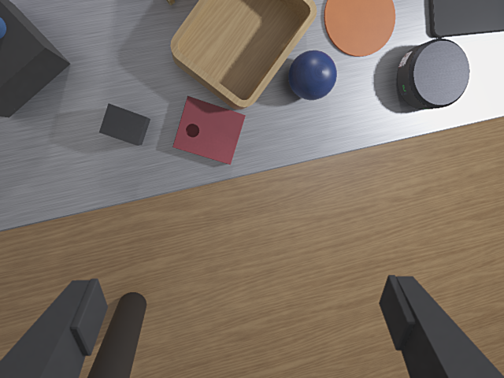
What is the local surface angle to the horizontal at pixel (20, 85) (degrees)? 90
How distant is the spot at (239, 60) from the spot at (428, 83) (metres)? 0.235
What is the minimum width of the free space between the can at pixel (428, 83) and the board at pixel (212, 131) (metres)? 0.207
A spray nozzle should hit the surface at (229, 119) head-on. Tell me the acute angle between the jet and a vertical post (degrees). 0
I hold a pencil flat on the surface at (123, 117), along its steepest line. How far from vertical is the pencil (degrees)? 90
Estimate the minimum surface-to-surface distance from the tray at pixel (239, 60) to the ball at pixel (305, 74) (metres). 0.010
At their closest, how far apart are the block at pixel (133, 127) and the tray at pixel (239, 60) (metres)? 0.069
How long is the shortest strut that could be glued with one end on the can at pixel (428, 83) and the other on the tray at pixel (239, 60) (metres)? 0.134
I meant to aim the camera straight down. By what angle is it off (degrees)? 13
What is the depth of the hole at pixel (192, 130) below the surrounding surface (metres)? 0.011
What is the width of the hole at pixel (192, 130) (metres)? 0.016
